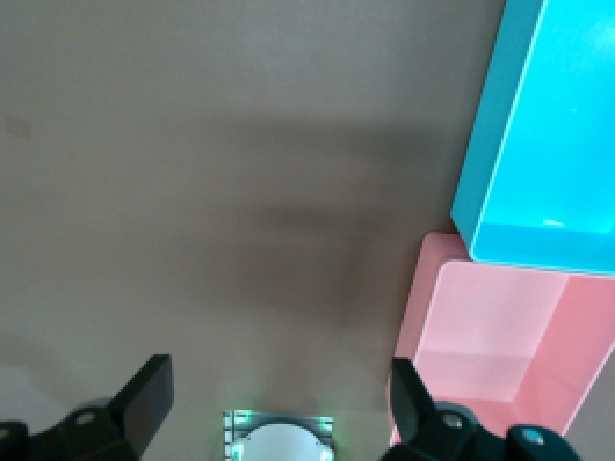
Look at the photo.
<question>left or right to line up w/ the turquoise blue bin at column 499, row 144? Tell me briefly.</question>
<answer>Right!</answer>
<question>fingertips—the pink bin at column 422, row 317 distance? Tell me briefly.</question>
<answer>0.343 meters.</answer>
